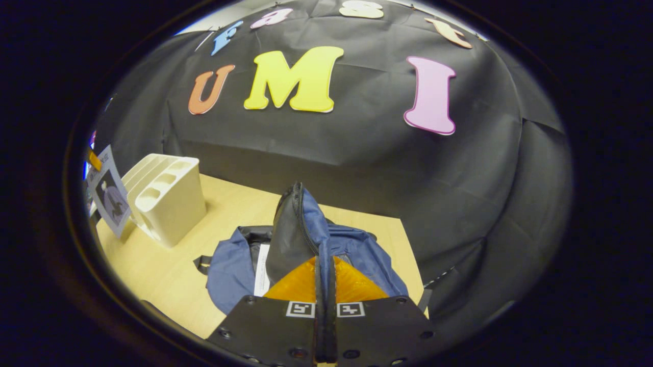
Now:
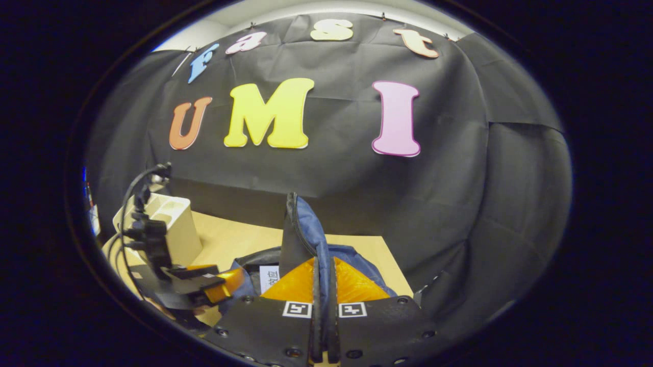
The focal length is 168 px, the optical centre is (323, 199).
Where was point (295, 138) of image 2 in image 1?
[319, 102]
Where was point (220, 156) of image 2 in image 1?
[239, 118]
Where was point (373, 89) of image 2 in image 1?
[407, 63]
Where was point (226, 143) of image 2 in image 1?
[246, 106]
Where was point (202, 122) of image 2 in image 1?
[223, 88]
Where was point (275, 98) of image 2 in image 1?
[301, 63]
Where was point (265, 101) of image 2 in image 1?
[290, 66]
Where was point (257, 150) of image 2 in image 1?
[277, 112]
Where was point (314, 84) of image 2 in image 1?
[344, 52]
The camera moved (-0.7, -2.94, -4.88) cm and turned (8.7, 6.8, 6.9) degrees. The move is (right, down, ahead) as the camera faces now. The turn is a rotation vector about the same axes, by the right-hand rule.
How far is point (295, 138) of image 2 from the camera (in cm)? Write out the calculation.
In image 1: (319, 102)
Lens distortion: too large to triangulate
Depth ≈ 52.7 cm
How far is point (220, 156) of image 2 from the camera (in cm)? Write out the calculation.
In image 1: (239, 118)
Lens distortion: too large to triangulate
Depth ≈ 57.5 cm
